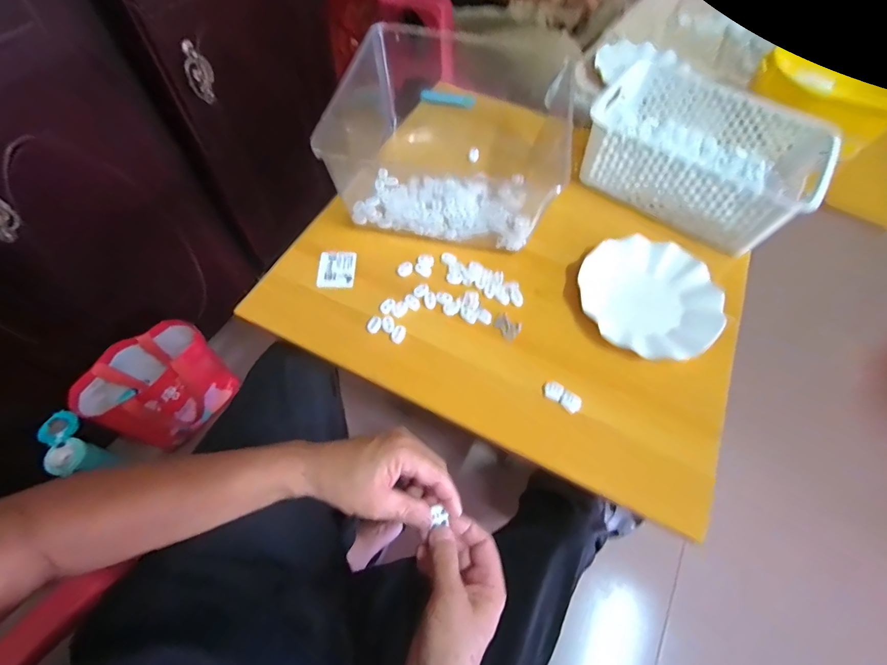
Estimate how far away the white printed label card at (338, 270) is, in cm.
56.9
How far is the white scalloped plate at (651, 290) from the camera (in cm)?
54.9
